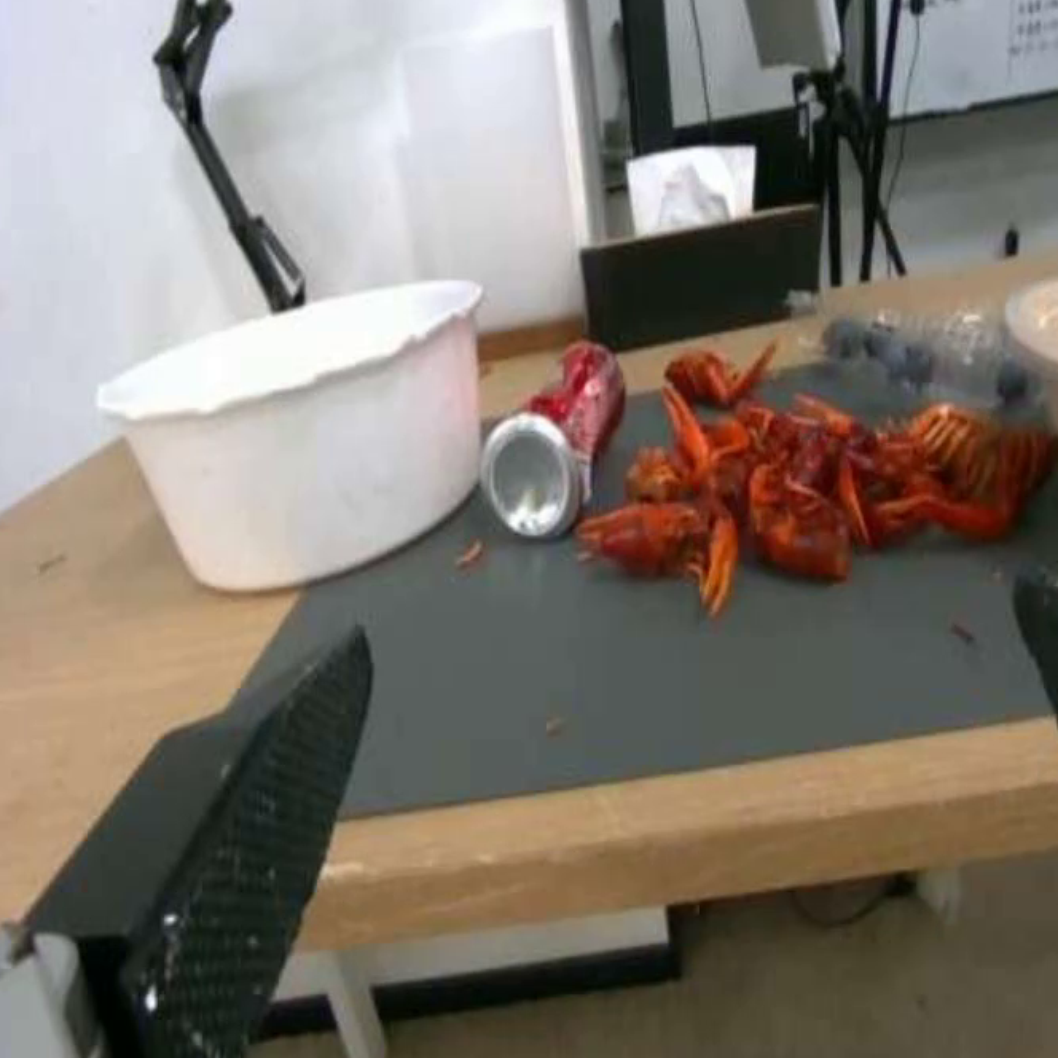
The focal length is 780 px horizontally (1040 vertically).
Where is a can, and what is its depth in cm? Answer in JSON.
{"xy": [545, 446], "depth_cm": 41.4}
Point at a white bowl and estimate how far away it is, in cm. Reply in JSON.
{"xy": [306, 438], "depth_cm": 40.1}
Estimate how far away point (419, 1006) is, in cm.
122.3
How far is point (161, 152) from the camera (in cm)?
79.5
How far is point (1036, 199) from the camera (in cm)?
267.0
